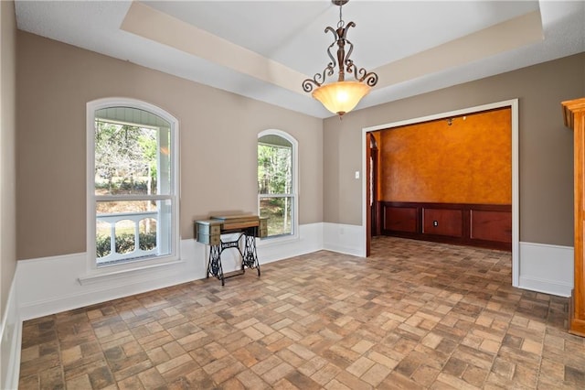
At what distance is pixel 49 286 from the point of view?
2.83 metres

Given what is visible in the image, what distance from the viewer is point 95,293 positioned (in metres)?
3.08

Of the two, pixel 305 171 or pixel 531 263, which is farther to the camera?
pixel 305 171

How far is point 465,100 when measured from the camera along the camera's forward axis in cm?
398

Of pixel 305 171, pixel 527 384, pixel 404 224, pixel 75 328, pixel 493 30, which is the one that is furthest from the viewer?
pixel 404 224

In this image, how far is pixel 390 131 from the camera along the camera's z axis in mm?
7488

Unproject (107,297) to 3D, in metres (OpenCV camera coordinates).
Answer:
(-2.06, 1.13, 3.16)

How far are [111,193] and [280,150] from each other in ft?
9.17

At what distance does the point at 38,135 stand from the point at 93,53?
3.49 feet

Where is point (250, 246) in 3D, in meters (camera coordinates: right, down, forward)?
(-0.66, 0.82, 4.52)

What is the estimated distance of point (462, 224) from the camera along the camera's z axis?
6.24 metres

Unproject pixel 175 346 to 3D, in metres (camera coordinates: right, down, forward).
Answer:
(-0.92, 1.20, 2.25)

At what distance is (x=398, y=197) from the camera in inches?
290

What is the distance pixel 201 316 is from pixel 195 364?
0.80 metres

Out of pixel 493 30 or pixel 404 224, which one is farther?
pixel 404 224

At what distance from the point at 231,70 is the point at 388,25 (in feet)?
6.19

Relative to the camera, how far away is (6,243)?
6.26ft

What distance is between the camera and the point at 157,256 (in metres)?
3.62

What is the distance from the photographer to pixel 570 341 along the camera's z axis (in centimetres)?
229

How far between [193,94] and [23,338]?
3.13m

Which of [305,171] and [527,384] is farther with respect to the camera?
[305,171]

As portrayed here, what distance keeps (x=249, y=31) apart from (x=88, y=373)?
11.3 ft

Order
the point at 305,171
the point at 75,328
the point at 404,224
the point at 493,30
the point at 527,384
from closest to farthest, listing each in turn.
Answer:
the point at 527,384
the point at 75,328
the point at 493,30
the point at 305,171
the point at 404,224
